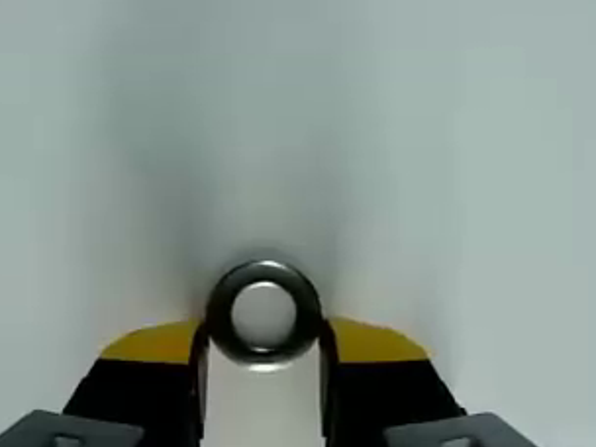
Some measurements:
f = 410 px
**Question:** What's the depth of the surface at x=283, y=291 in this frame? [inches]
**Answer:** 5.2

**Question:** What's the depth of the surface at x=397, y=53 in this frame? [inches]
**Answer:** 5.5

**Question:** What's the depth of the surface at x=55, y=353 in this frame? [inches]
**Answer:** 5.0

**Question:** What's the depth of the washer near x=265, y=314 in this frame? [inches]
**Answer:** 5.2

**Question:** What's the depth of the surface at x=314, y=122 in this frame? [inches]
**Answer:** 5.4

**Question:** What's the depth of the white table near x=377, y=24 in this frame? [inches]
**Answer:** 5.5

